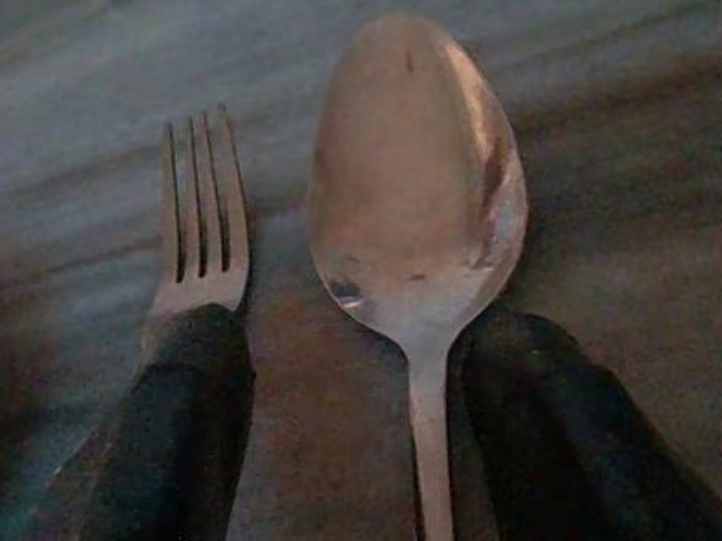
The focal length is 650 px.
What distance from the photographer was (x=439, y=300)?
107 millimetres

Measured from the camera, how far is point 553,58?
138mm

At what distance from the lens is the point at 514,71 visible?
0.14m

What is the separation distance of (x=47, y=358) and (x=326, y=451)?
7.3 centimetres

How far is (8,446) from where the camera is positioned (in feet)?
0.41

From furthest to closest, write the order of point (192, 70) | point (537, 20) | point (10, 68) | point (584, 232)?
point (10, 68) > point (192, 70) > point (537, 20) > point (584, 232)

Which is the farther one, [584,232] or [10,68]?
[10,68]

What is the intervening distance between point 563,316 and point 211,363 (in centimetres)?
5.4

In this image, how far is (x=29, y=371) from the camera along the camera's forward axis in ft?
0.45

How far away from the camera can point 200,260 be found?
13.5 cm

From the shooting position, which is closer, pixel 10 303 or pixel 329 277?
pixel 329 277

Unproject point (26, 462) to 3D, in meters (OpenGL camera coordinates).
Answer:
(-0.066, -0.038, -0.120)

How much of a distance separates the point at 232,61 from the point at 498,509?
14.3 centimetres

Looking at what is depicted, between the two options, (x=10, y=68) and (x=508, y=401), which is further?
(x=10, y=68)

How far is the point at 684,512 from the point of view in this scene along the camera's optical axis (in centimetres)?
6.3

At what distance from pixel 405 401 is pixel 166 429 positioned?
0.04 metres

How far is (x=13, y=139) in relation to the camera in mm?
207

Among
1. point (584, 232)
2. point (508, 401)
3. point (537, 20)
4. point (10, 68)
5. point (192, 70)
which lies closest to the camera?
point (508, 401)

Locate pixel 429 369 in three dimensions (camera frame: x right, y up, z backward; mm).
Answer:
(10, -15, -101)

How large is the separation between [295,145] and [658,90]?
73mm

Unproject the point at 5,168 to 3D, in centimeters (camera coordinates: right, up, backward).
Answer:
(-11.2, 3.2, -19.7)

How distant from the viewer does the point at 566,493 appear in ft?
0.24

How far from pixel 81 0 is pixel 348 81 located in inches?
7.34
